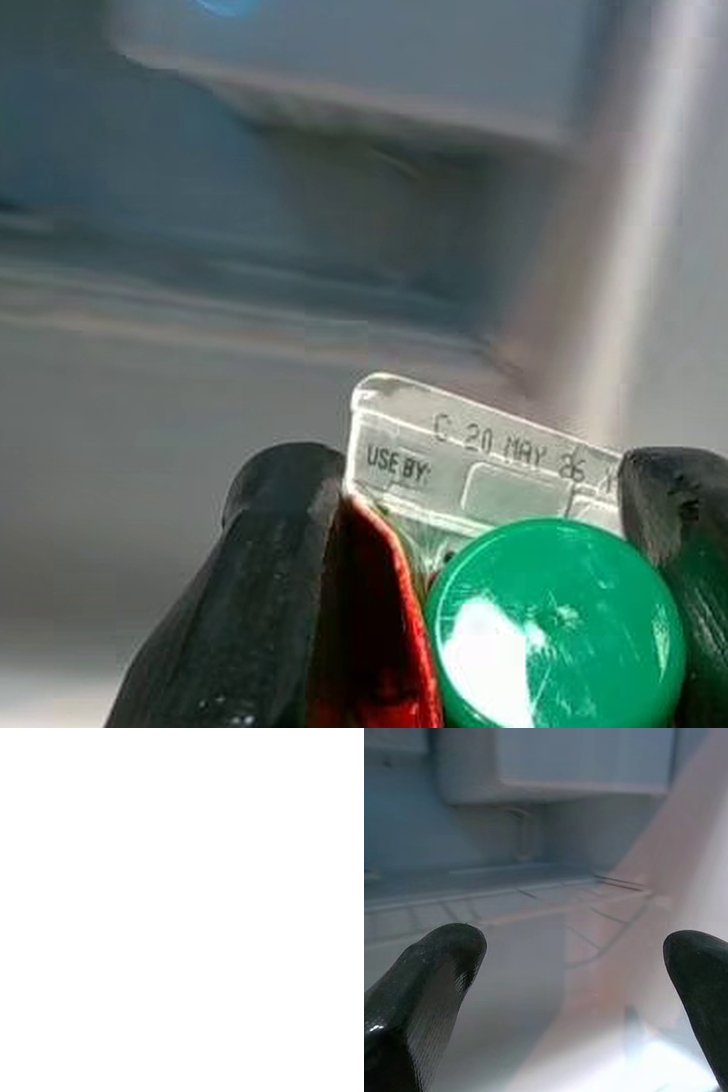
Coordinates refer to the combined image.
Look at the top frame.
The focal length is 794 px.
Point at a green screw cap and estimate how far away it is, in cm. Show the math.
Location: (555, 660)
Endpoints: (442, 689), (683, 640)
Size in pixels = √((683 − 442)² + (689 − 640)²) = 246 px
Actual size ≈ 2.3 cm
Depth = focal length × actual size ÷ size in pixels = 794 × 2.3 ÷ 246 = 7.4 cm
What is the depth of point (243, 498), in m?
0.077
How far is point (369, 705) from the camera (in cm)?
7.5
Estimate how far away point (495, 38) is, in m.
0.283
